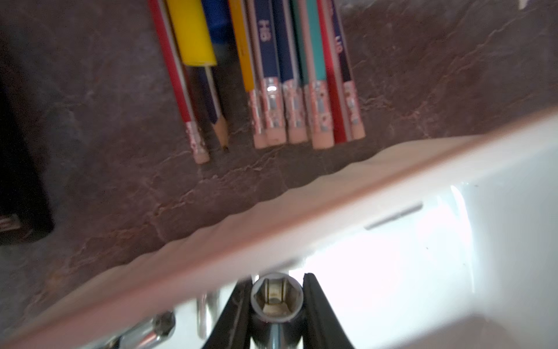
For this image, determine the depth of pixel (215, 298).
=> Approximately 10.8 cm.
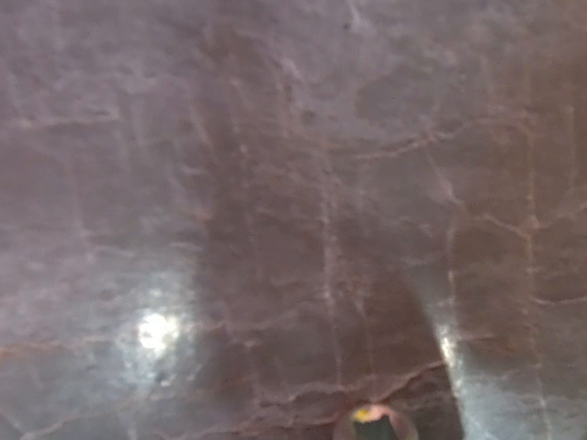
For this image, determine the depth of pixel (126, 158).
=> Approximately 7.7 cm.
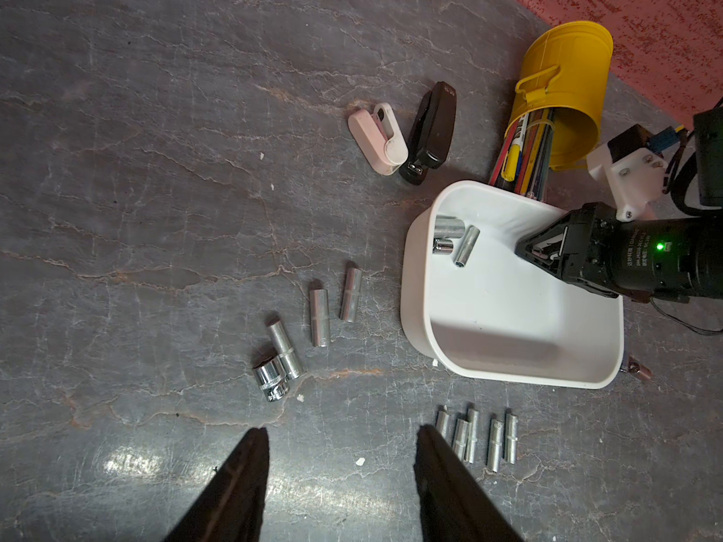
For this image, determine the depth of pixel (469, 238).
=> Approximately 35.4 cm.
